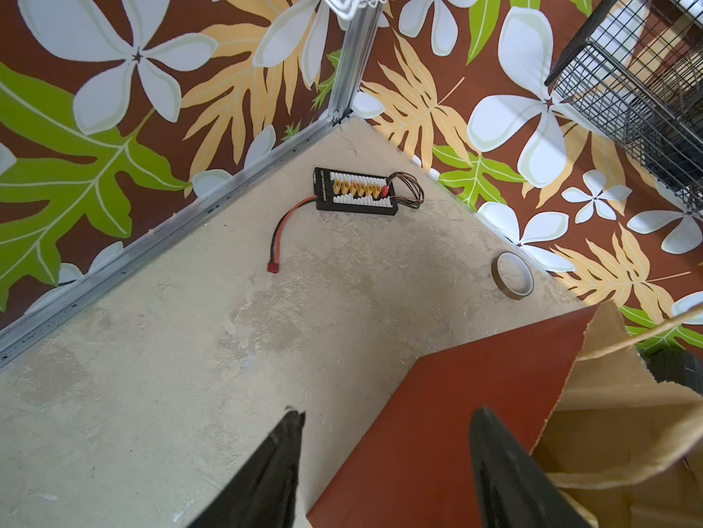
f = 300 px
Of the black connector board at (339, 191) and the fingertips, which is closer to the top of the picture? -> The black connector board at (339, 191) is closer to the top edge than the fingertips.
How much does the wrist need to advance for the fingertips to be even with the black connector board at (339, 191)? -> Roughly 16.2in.
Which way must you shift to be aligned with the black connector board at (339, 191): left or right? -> Pretty sure it's left.
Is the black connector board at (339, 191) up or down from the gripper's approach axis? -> It's down in the gripper's frame.
